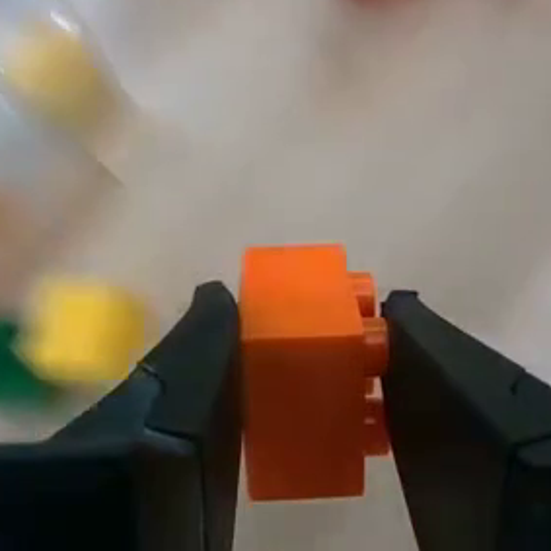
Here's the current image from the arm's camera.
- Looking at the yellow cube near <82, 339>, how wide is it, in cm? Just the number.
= 3.9
